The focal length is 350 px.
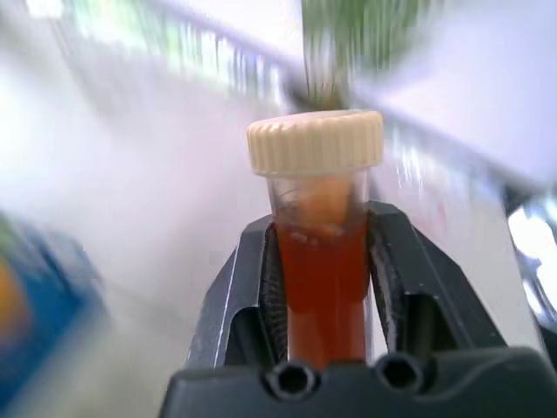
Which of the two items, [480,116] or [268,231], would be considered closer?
[268,231]

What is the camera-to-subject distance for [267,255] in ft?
0.26

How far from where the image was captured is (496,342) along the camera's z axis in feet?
0.18

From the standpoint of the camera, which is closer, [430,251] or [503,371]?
[503,371]

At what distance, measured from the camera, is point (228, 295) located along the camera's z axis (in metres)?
0.07

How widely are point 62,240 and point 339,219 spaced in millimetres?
249

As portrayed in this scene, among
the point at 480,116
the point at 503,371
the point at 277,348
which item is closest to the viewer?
the point at 503,371

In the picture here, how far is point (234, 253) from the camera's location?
0.08 metres

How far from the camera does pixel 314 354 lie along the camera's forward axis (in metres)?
0.09

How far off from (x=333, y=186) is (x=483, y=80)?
58.0cm

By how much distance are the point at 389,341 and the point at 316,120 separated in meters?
0.05

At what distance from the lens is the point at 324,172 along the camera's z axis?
74 mm

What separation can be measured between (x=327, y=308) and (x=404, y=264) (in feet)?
0.09

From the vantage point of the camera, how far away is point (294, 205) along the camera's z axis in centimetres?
8.0

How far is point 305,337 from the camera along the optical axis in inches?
3.63

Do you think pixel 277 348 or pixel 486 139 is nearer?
pixel 277 348

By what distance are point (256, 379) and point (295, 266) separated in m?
0.04

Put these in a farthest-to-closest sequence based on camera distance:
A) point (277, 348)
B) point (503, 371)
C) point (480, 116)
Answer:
point (480, 116) → point (277, 348) → point (503, 371)

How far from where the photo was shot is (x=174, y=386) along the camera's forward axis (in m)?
0.05

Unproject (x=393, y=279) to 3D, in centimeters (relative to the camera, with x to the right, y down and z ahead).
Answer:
(2.3, 1.4, 6.8)

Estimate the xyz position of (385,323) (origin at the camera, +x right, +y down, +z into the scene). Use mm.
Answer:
(23, 25, 73)

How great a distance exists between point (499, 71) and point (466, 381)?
611 mm

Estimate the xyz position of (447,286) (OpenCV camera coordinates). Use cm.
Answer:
(3.2, 1.5, 6.5)
